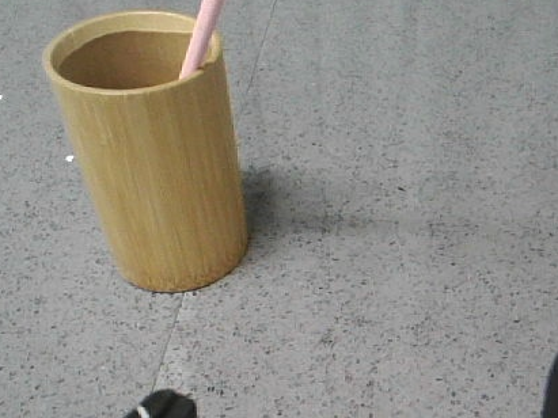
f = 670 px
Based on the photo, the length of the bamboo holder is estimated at 15.0 centimeters.
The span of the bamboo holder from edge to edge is 7.7 centimeters.
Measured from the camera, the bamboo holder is 30.7 centimeters away.
